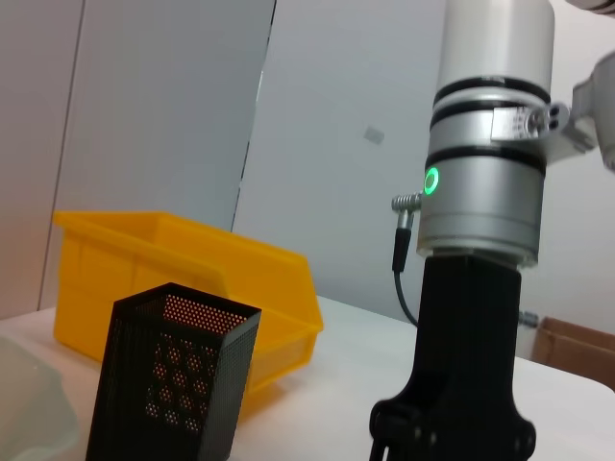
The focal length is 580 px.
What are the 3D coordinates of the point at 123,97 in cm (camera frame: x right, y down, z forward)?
(-19.7, -15.1, 65.4)

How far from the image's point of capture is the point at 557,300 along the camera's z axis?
2.739 metres

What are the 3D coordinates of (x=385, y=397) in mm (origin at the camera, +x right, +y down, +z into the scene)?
(84, 163, 583)

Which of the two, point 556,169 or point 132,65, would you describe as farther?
point 556,169

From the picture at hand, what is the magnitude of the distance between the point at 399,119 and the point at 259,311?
0.617m

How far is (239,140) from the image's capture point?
931mm

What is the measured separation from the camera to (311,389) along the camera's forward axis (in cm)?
56.3

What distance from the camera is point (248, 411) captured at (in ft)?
1.611

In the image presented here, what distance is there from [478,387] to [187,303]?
210mm

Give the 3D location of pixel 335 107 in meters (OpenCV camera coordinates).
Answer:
(0.056, -0.204, 0.943)

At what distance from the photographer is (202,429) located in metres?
0.341

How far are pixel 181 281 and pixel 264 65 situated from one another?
577 mm

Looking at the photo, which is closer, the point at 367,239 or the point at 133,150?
the point at 133,150

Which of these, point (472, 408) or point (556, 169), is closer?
point (472, 408)

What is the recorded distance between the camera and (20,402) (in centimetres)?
36.2

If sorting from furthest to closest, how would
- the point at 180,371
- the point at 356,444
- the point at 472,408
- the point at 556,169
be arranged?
the point at 556,169, the point at 356,444, the point at 180,371, the point at 472,408

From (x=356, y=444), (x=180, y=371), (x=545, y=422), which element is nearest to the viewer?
(x=180, y=371)

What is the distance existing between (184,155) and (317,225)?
0.273 meters

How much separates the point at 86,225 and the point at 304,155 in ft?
1.680

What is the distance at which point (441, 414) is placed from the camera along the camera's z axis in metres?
0.283

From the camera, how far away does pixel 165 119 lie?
736mm

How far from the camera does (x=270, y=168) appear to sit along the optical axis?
0.966 metres

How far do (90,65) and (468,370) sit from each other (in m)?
0.489
